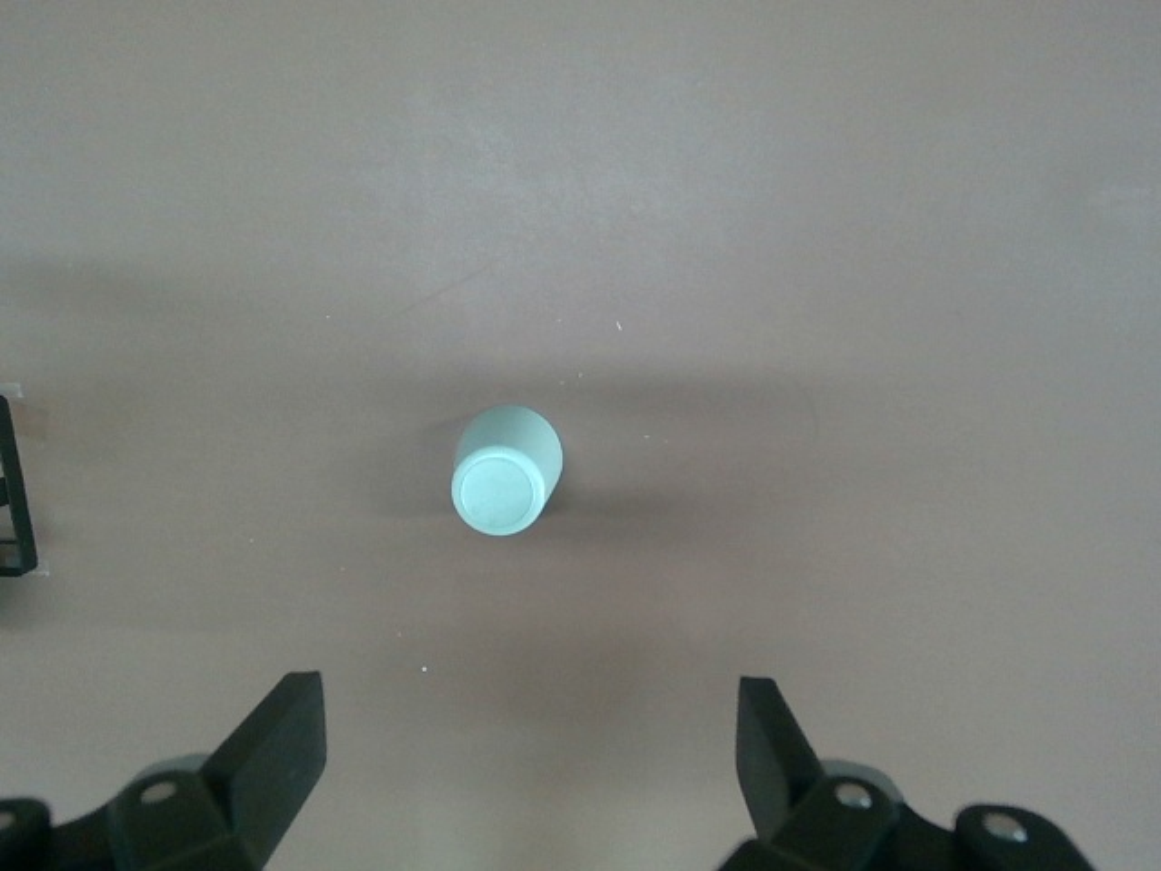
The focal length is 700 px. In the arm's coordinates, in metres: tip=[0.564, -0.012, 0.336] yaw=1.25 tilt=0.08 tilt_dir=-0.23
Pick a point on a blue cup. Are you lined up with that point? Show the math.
Blue cup: at (510, 454)
Where the gripper would land: (561, 427)
Error right in the picture ≈ -0.028 m
Error up in the picture ≈ 0.000 m
Picture right, in the arm's axes = (cos(yaw), sin(yaw)) = (cos(1.25), sin(1.25)) = (0.315, 0.949)
Picture up, in the arm's axes = (-sin(yaw), cos(yaw)) = (-0.949, 0.315)
Move = error right · picture right + error up · picture up = -0.028 · (0.315, 0.949) + 0.000 · (-0.949, 0.315) = (-0.009, -0.027) m
Target = tip + move = (0.564, -0.012) + (-0.009, -0.027) = (0.555, -0.039) m
Distance to move = √((-0.009)² + (-0.027)²) = 0.028 m
Lined up (within 0.02 m)? 0.028 ≥ 0.02, so no
